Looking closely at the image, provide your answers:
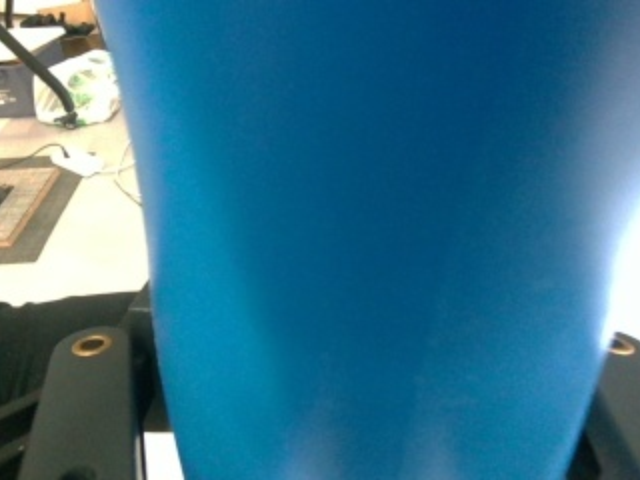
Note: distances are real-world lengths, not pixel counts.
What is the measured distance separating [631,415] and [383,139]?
0.198ft

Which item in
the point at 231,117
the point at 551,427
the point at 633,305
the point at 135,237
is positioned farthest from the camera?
the point at 135,237

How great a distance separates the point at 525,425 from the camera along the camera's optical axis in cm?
6.3

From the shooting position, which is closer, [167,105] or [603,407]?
[167,105]

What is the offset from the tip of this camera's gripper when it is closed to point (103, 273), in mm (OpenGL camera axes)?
(-619, -88, -1078)

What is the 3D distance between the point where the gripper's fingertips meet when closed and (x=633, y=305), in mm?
230

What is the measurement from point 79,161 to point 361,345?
1.882 m

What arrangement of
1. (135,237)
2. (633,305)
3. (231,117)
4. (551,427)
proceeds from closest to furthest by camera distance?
(231,117), (551,427), (633,305), (135,237)

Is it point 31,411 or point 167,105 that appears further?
point 31,411

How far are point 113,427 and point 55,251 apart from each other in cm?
143.8

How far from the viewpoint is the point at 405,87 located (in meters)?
0.038

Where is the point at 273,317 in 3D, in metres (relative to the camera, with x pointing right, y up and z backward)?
(-0.006, -0.009, -0.051)

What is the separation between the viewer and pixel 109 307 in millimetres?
380

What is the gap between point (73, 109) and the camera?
1.866 meters

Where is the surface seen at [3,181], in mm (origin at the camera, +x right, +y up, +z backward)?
(-1210, 225, -1557)

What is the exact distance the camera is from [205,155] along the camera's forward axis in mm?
44

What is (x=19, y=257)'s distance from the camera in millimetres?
1249

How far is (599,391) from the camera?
2.90 inches

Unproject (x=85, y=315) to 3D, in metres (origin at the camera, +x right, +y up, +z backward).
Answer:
(-0.207, -0.066, -0.366)

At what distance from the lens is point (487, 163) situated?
0.042 m

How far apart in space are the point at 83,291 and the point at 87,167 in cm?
67.5

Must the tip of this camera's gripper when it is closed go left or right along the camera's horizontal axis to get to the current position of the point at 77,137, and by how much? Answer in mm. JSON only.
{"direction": "left", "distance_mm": 1062}

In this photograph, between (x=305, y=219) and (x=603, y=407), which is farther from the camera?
(x=603, y=407)

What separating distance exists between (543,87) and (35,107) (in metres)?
2.391

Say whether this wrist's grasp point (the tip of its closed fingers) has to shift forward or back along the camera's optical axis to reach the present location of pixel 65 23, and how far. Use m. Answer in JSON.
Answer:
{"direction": "forward", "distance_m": 2.300}

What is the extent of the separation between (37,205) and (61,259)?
34.7cm

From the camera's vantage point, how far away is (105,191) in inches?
59.01
